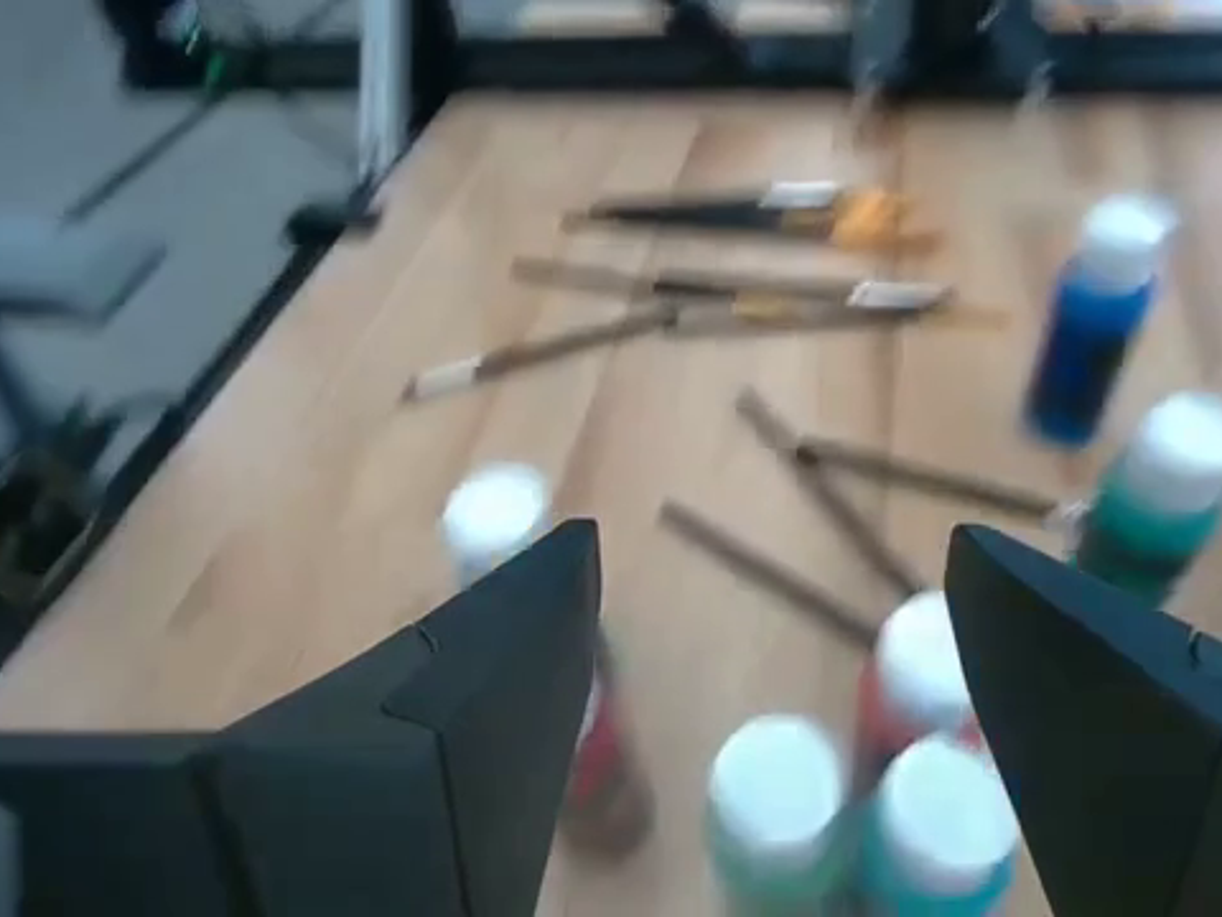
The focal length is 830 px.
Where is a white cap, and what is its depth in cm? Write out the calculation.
Pixel: (775, 773)
Endpoints: (765, 858), (788, 718)
Apparent size = sqrt((788 - 765)^2 + (858 - 718)^2) = 142 px
True size: about 2.8 cm
Distance = focal length * true size / apparent size = 830 * 2.8 / 142 = 16.4 cm
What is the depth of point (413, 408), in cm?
39.3
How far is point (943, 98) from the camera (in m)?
0.542
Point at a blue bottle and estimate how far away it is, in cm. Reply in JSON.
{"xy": [1108, 276], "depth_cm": 28.9}
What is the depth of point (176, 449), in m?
0.390
